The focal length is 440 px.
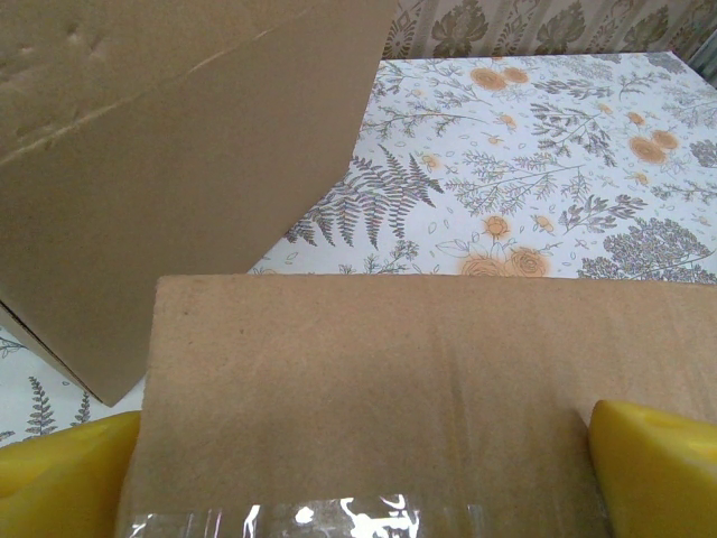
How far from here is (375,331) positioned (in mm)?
98

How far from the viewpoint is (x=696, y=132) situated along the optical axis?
1.623 feet

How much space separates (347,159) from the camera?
1.077 feet

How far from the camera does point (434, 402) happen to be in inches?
3.57

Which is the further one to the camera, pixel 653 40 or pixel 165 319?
pixel 653 40

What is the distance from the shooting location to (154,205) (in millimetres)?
155

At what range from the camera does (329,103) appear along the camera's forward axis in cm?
23.8

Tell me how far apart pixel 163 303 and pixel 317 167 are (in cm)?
20.2

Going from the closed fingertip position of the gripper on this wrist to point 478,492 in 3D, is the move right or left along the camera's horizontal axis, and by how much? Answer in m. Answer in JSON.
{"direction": "right", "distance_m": 0.020}

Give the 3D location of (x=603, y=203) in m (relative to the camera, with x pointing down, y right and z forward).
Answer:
(-0.060, 0.218, 0.391)

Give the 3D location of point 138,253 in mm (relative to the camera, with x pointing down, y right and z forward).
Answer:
(-6, -85, 165)

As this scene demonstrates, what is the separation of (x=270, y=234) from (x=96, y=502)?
0.700 ft

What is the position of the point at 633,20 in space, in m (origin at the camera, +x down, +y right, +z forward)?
(-0.311, 0.339, 0.540)

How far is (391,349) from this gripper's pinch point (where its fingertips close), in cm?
1.8

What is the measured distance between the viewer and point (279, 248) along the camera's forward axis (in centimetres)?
29.6

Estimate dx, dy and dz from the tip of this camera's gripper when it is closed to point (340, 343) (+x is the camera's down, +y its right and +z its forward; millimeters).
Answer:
(-18, -7, 1)

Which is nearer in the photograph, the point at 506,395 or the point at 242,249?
the point at 506,395

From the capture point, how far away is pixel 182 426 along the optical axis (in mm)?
81

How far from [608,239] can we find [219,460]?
376mm

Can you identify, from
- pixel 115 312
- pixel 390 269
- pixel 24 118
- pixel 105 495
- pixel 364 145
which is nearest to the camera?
pixel 105 495

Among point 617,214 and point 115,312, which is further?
point 617,214

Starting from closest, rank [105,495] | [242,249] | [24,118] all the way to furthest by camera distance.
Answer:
[105,495], [24,118], [242,249]

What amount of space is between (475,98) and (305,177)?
258 mm

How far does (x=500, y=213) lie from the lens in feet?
1.173

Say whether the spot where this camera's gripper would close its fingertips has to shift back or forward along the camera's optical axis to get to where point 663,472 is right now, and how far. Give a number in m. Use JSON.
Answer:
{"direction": "back", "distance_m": 0.024}

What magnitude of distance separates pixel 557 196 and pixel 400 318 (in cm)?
33.6

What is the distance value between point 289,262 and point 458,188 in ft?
0.526
